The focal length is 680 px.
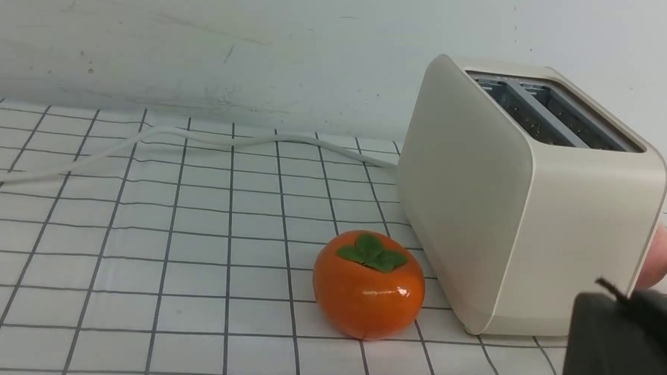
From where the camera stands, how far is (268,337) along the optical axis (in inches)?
19.16

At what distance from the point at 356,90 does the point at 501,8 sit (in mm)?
194

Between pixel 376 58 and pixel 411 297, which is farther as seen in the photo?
pixel 376 58

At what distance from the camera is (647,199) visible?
0.455 metres

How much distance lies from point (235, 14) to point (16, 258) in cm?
36.2

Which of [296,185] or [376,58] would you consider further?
[376,58]

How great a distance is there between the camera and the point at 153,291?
507 mm

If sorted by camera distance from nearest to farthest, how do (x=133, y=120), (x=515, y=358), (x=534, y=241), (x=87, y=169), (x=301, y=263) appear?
(x=534, y=241) < (x=515, y=358) < (x=301, y=263) < (x=87, y=169) < (x=133, y=120)

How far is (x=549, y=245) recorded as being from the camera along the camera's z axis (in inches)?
18.23

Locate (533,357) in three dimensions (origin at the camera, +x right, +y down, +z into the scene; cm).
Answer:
(15.5, 13.1, 52.4)

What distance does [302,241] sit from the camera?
602 millimetres

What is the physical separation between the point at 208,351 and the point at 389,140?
1.452ft

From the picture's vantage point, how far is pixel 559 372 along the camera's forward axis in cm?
51.2

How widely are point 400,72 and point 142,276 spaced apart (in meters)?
0.416

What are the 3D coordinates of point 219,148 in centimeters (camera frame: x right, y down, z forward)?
(-12.3, -4.2, 73.3)

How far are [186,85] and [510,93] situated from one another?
39.1 centimetres

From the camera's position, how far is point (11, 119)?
27.85 inches

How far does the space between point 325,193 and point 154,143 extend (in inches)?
7.45

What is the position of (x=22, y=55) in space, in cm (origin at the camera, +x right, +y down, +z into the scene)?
(-33.7, -14.4, 74.8)

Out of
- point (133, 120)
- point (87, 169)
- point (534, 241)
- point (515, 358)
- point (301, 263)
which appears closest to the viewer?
point (534, 241)

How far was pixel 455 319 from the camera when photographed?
0.546 meters

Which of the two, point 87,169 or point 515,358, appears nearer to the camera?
point 515,358

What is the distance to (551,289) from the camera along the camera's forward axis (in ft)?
1.595
